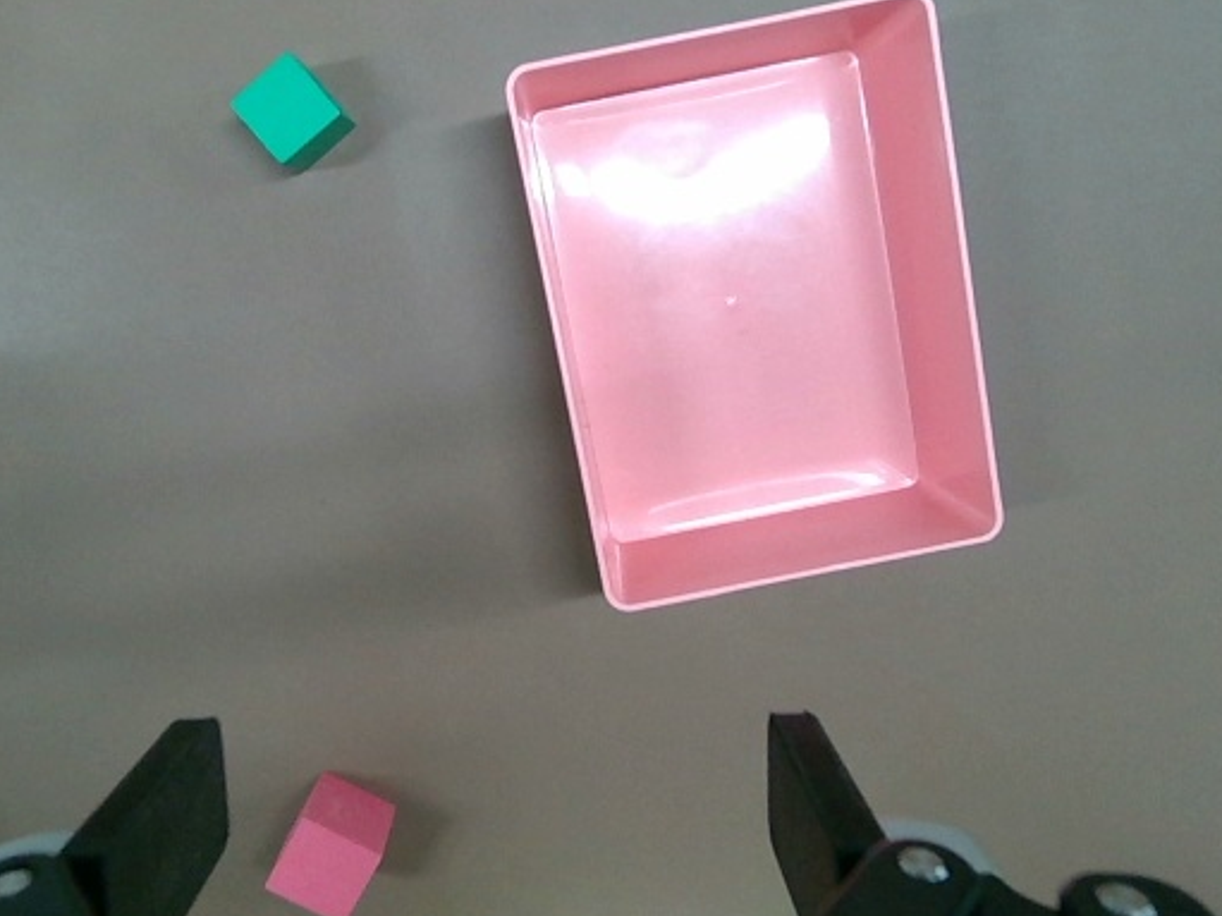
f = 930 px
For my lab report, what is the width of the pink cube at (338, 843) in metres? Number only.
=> 0.063
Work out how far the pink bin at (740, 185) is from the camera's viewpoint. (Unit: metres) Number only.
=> 0.612
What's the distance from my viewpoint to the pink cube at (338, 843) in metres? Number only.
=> 0.617
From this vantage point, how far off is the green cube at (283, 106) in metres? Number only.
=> 0.562
